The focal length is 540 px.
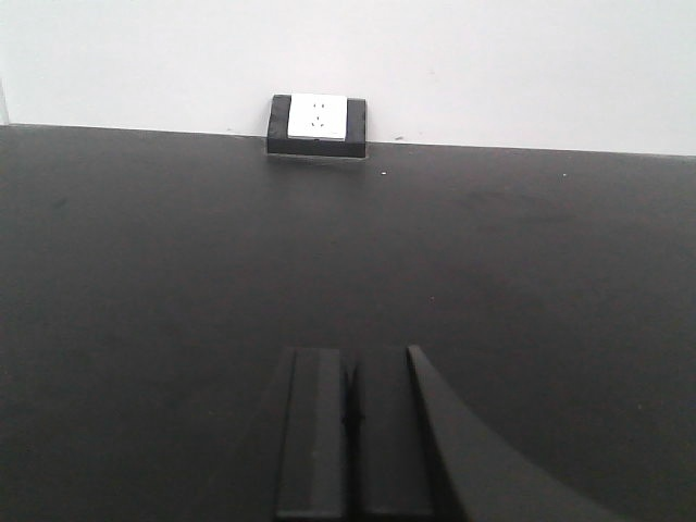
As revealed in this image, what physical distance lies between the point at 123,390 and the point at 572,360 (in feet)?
1.01

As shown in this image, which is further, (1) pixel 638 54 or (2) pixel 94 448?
(1) pixel 638 54

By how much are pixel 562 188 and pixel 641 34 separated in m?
0.29

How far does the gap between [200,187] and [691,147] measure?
2.516 feet

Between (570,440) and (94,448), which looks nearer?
(94,448)

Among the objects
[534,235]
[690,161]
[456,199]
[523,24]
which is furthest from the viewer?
[690,161]

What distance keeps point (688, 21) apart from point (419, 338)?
2.318 ft

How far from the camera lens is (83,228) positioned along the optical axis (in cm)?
54.0

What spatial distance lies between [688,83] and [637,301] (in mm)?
540

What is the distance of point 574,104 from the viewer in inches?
33.07

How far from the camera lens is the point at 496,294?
1.522ft

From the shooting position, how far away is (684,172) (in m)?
0.79

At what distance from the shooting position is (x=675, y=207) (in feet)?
2.19

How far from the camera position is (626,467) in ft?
1.00

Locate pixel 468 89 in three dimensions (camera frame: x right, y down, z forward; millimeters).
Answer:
(188, -238, 832)

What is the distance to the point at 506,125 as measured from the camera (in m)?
0.86

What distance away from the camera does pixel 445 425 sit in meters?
0.09

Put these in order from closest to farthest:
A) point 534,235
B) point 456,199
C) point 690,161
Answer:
point 534,235
point 456,199
point 690,161

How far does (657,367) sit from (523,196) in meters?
0.33

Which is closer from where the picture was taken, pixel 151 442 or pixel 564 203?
pixel 151 442

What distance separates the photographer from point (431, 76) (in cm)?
82.3

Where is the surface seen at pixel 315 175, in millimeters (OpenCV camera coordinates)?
(-41, -91, 716)

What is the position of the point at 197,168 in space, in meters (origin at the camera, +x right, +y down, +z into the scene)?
(-0.199, -0.101, 0.720)
